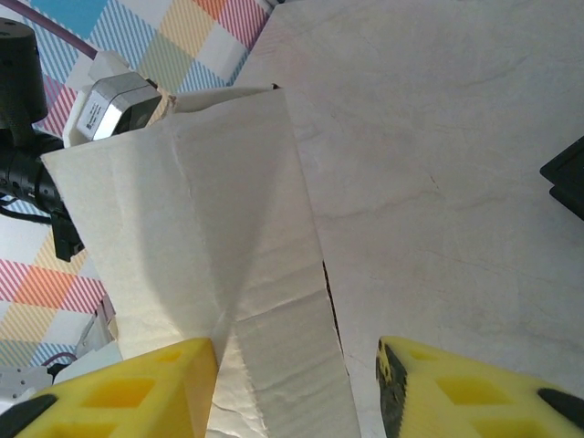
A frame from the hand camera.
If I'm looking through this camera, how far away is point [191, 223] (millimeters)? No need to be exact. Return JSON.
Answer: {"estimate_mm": 86}
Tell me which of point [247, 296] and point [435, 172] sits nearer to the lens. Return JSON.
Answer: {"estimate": "point [247, 296]"}
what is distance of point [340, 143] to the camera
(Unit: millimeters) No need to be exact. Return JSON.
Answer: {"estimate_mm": 463}
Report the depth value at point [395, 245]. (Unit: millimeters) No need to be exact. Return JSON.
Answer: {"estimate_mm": 359}
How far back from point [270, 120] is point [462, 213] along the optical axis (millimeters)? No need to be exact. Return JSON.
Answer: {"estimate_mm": 234}
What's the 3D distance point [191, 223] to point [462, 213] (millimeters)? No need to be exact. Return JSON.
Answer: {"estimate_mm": 300}
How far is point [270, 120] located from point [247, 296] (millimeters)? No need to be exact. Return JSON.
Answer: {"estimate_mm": 45}
